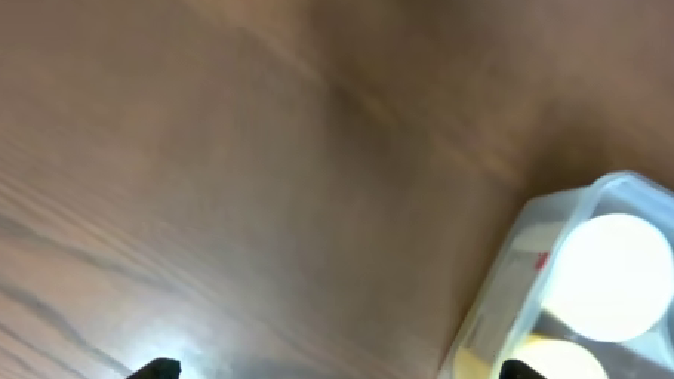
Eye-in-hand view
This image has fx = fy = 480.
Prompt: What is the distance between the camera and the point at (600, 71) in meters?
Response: Roughly 0.389 meters.

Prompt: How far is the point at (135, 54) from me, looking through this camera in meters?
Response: About 0.340 meters from the camera.

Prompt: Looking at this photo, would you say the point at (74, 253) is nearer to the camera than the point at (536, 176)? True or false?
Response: True

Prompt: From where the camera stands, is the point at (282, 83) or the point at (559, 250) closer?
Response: The point at (559, 250) is in front.

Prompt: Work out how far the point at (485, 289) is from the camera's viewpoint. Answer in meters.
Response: Looks like 0.355 meters.

